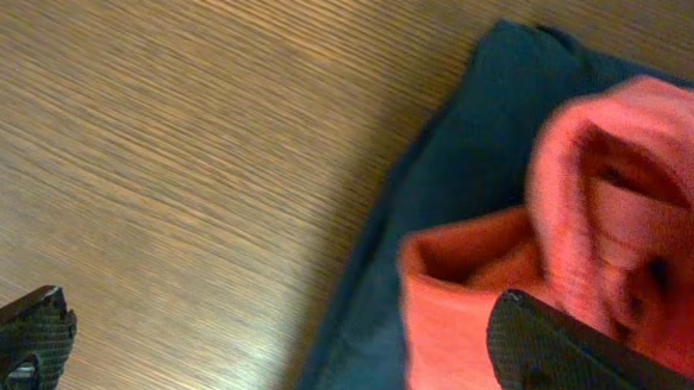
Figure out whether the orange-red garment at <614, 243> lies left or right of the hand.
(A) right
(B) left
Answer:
(A)
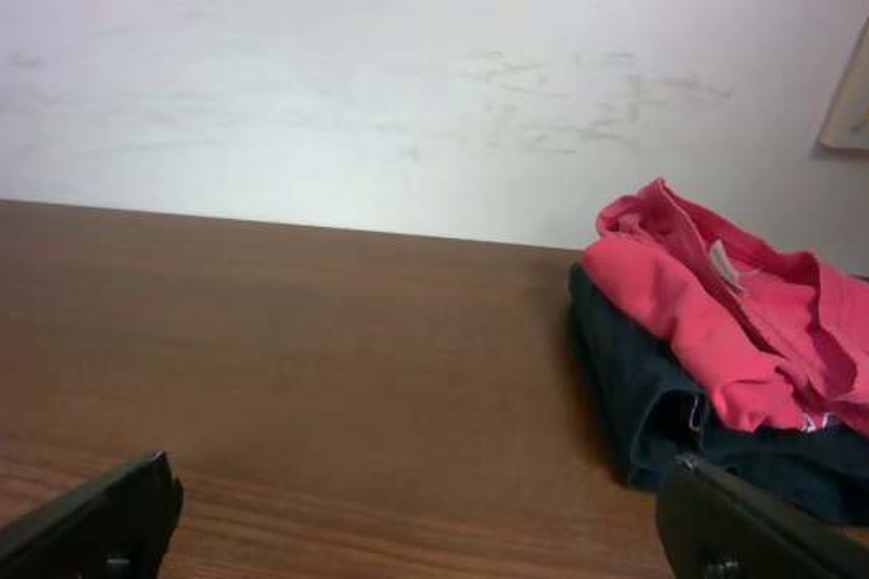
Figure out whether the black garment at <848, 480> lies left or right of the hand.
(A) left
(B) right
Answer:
(B)
